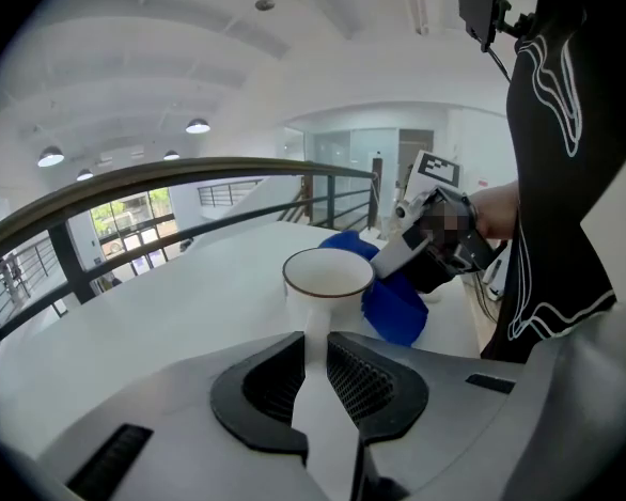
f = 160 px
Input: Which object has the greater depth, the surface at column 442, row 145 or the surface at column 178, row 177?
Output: the surface at column 442, row 145
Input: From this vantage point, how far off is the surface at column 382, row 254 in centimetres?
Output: 16.7cm
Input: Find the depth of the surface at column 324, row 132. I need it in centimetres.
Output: 473.8cm
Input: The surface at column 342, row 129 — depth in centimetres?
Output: 444.4cm
